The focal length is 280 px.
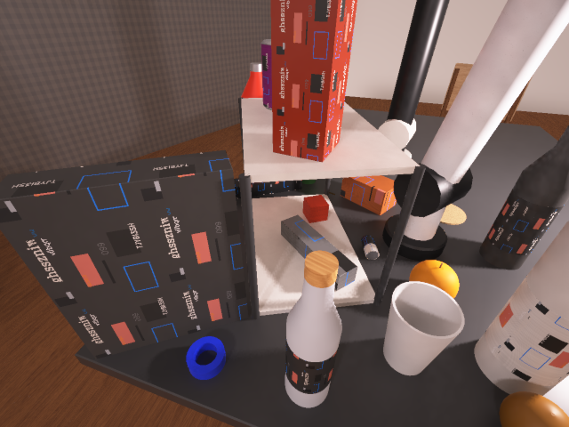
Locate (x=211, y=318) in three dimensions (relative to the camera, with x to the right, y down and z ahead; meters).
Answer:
(-0.113, 0.161, 0.436)

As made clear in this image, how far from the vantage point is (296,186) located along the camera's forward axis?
31.24 inches

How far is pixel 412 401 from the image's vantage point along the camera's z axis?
368mm

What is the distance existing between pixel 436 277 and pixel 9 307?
1745mm

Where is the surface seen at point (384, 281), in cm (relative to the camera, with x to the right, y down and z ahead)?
(16.0, 10.9, 45.2)

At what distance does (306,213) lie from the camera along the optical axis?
2.192 ft

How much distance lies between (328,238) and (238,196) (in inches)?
11.00

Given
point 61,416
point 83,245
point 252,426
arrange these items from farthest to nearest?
point 61,416
point 252,426
point 83,245

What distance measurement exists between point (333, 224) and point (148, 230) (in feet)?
1.422

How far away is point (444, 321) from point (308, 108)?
0.326 m

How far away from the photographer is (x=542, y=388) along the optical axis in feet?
1.154

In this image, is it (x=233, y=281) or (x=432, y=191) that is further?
(x=432, y=191)

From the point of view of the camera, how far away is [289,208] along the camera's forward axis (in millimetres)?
709

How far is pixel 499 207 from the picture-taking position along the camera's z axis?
740mm

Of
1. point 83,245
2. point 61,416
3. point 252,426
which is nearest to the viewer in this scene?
point 83,245

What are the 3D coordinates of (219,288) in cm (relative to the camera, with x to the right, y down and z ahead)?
(-9.4, 10.8, 40.5)

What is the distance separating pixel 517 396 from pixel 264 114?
1.728 feet

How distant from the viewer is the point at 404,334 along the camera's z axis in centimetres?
34.5

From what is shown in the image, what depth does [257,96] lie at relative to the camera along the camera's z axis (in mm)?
678

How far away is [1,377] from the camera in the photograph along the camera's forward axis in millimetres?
1042

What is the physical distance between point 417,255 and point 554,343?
0.868 feet

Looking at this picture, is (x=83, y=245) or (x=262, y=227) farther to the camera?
(x=262, y=227)

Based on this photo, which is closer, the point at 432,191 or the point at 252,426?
the point at 252,426
